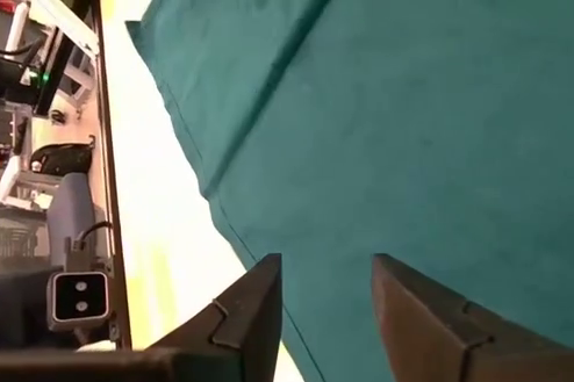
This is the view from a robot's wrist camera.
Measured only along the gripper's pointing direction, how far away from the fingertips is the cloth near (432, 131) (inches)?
Roughly 2 in.

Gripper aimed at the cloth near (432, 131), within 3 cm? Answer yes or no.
No.

